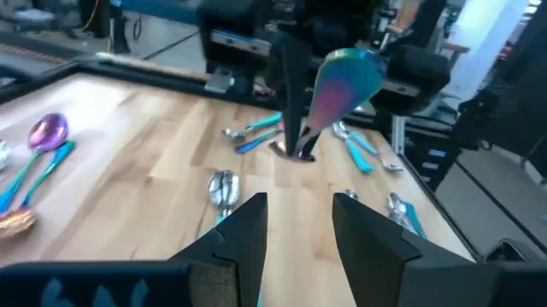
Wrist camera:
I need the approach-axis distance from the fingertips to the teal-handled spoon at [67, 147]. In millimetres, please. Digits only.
266
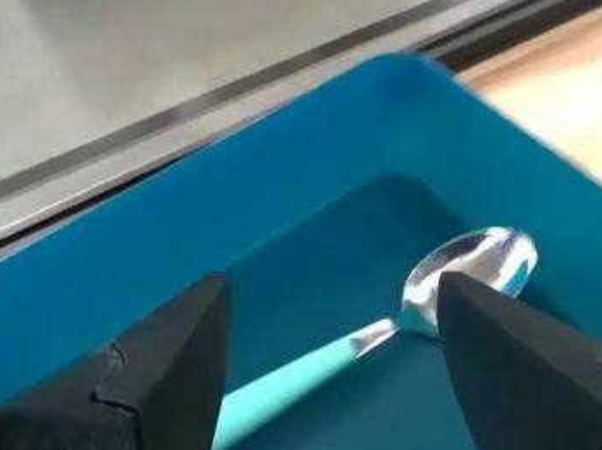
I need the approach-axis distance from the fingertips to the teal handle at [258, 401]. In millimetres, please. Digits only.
81
